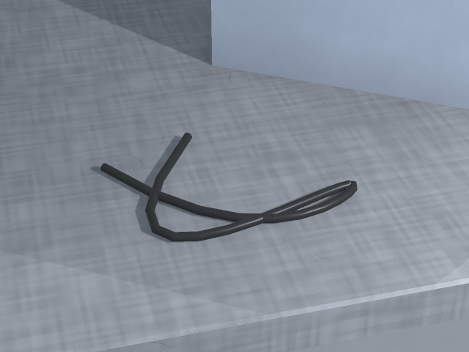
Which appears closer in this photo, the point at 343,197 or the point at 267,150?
the point at 343,197

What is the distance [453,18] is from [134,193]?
0.796 feet

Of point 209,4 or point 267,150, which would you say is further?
point 209,4

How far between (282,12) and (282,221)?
185mm

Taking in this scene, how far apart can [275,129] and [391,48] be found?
3.98 inches

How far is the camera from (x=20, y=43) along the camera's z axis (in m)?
0.765

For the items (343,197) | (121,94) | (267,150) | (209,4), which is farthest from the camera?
(209,4)

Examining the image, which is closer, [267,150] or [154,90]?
[267,150]

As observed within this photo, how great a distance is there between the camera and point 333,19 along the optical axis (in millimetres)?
681

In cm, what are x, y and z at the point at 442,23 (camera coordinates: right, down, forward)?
(13.9, -10.2, 65.6)

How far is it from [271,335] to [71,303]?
0.352 feet

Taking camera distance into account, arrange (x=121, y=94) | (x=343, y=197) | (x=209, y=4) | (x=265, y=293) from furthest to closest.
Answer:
(x=209, y=4) > (x=121, y=94) > (x=343, y=197) > (x=265, y=293)

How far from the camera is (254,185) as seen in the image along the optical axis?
60.7 centimetres

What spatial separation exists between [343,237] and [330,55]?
18.0 cm

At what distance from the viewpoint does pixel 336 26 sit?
2.241ft

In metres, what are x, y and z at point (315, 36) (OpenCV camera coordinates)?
(0.057, -0.099, 0.693)

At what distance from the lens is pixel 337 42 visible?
2.264 feet

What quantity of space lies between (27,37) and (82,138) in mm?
163

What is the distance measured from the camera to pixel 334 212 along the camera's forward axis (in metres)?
0.584

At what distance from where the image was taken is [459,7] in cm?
64.5

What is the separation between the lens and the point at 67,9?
0.818 meters

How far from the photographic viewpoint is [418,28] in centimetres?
66.4

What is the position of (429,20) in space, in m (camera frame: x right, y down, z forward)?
(0.131, -0.104, 0.658)
